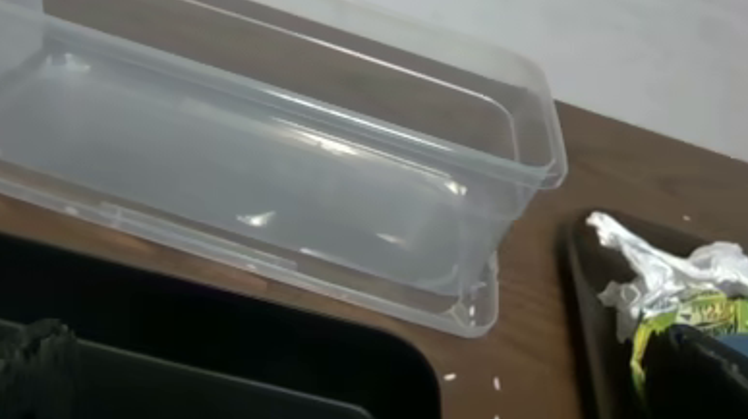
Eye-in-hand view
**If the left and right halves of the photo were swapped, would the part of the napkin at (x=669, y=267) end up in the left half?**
yes

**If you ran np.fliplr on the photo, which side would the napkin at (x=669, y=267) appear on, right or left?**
left

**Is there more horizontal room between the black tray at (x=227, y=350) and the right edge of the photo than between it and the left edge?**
yes

